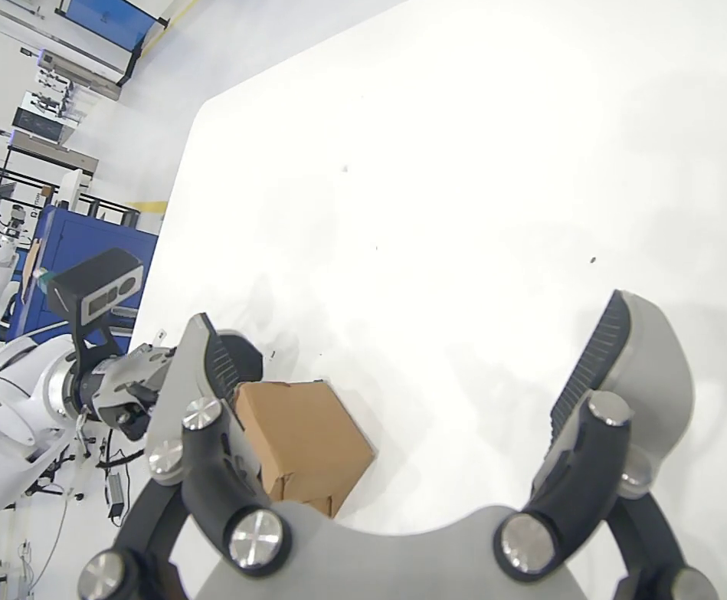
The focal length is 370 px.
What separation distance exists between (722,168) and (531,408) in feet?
0.517

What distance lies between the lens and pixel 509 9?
0.870 feet

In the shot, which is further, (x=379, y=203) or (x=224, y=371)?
(x=379, y=203)

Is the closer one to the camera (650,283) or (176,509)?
(176,509)

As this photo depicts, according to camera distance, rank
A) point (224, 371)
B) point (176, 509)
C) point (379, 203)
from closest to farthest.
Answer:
point (176, 509), point (224, 371), point (379, 203)

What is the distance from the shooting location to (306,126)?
1.435 feet

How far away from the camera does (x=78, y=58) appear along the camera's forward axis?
16.140ft

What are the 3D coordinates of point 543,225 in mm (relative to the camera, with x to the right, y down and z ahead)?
(116, -47, 221)

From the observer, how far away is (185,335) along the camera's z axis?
0.106 metres

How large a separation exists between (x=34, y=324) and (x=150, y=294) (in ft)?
2.441

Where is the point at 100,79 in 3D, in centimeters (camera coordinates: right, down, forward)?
(-367.3, -309.3, 506.3)

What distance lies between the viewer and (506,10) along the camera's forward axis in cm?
26.6

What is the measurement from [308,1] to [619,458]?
108.12 inches

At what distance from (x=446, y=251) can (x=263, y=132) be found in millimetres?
372

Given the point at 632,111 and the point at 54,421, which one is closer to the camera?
the point at 632,111

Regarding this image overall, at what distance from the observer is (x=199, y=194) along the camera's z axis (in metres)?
0.634

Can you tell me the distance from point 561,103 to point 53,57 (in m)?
6.987

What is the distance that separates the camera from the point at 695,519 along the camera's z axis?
0.149m

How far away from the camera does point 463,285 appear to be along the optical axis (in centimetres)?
25.3

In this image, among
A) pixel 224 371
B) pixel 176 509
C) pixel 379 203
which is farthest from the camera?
pixel 379 203

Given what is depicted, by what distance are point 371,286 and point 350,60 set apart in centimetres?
27.0

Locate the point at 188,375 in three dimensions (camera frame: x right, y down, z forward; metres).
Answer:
(-0.043, 0.019, 0.095)

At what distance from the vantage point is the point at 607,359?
7.6 cm
